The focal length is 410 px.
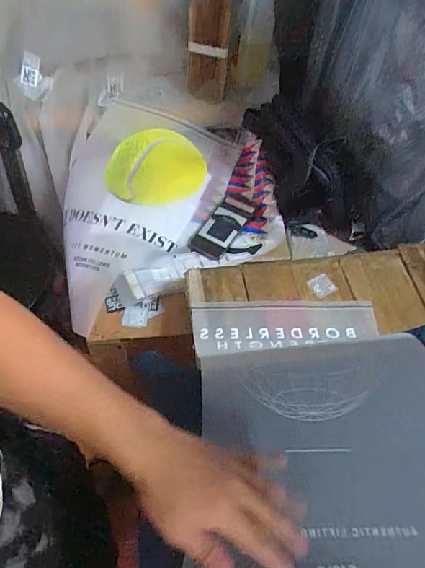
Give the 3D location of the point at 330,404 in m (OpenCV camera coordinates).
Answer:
(0.137, 0.141, 0.482)

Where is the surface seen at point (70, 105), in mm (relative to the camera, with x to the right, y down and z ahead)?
(-361, -451, 1023)

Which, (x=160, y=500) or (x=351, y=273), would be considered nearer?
(x=160, y=500)

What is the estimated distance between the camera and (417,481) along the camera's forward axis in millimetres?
442

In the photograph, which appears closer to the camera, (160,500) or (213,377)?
(160,500)

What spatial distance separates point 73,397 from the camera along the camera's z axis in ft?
1.160

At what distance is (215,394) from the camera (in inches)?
19.30

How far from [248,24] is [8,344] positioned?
85.1cm

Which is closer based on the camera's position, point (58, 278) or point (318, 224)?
point (318, 224)

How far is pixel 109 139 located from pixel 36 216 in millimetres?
320

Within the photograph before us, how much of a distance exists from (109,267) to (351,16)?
0.663 m

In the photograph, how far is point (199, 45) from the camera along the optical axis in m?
0.917

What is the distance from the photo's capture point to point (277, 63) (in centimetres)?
106.9

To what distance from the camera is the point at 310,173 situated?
2.709 ft

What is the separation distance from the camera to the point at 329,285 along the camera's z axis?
756mm

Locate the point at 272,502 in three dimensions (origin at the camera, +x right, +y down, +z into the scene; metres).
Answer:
(0.054, 0.197, 0.369)

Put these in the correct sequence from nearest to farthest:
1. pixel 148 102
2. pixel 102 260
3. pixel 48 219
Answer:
pixel 102 260, pixel 148 102, pixel 48 219

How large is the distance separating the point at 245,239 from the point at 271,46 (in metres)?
0.495

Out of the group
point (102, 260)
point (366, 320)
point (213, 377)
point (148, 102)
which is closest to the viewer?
point (213, 377)

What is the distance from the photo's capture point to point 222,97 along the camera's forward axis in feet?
3.599

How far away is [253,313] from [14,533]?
48.6 centimetres

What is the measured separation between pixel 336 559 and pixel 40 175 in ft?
3.486

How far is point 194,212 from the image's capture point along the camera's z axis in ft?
3.114
